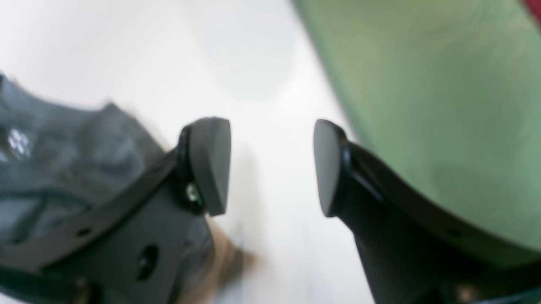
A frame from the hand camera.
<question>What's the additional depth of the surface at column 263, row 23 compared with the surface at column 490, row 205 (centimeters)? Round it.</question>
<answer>5</answer>
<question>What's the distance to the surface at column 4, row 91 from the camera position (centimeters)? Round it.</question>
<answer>21</answer>
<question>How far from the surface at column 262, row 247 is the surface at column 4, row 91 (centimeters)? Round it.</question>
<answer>27</answer>
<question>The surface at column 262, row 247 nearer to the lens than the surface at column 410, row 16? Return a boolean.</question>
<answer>True</answer>
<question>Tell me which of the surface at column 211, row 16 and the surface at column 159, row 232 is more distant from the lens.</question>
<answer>surface at column 211, row 16</answer>
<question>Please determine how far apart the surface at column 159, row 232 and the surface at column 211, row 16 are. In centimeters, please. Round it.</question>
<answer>21</answer>
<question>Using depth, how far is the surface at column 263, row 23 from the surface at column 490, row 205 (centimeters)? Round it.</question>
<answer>23</answer>
